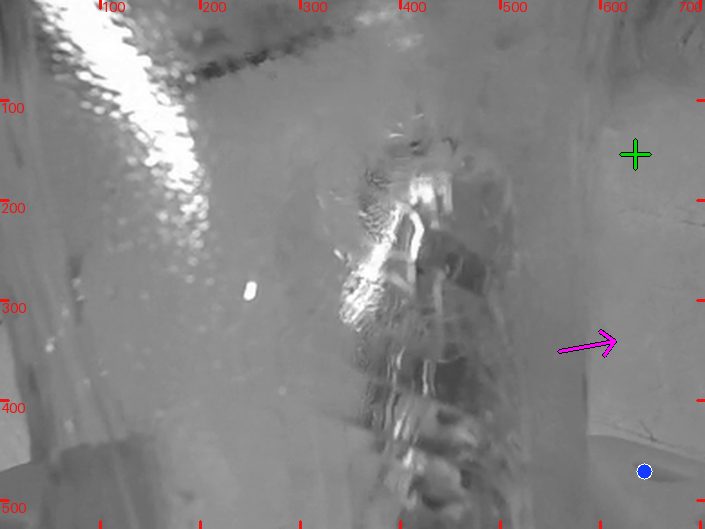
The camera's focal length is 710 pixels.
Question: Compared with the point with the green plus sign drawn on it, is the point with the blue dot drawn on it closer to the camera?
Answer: yes

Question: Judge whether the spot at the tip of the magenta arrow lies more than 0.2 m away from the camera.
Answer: yes

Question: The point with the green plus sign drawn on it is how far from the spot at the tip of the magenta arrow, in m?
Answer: about 0.078 m

